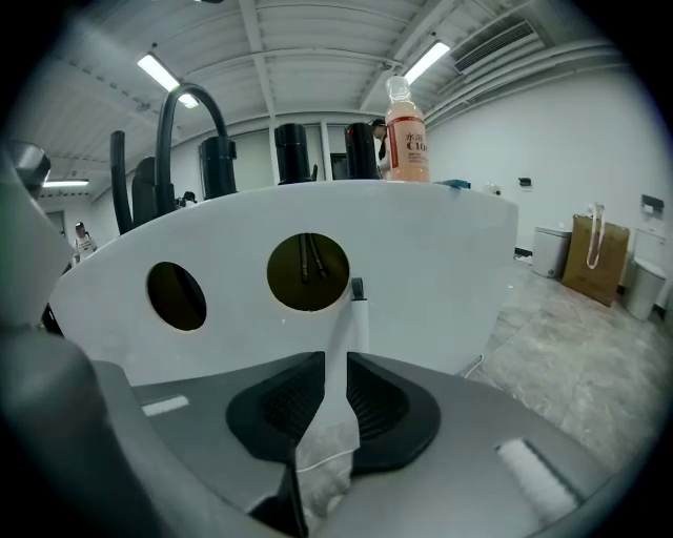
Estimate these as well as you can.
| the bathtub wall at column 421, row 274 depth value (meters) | 0.229 |
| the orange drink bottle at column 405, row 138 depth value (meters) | 0.173 |
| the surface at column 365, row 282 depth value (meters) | 0.210 |
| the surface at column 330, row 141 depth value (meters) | 2.568 |
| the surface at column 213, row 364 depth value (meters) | 0.194 |
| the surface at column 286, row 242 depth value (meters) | 0.175 |
